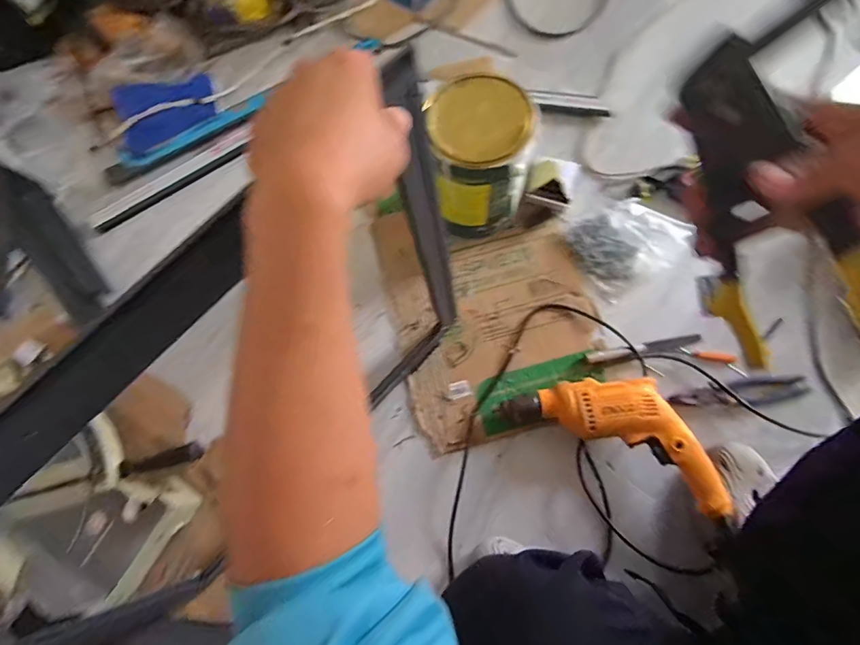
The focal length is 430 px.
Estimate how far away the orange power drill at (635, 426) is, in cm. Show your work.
Opposite edges: (502, 403), (734, 517)
Actual size ≈ 38.1 cm
Apparent size = √((734 − 502)² + (517 − 403)²) = 258 px
Distance from the camera = focal length × actual size / apparent size = 430 × 38.1 / 258 = 63.5 cm
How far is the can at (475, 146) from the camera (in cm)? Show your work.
Opposite edges: (479, 73), (479, 237)
Actual size ≈ 26.0 cm
Apparent size = 237 − 73 = 164 px
Distance from the camera = focal length × actual size / apparent size = 430 × 26.0 / 164 = 68.2 cm
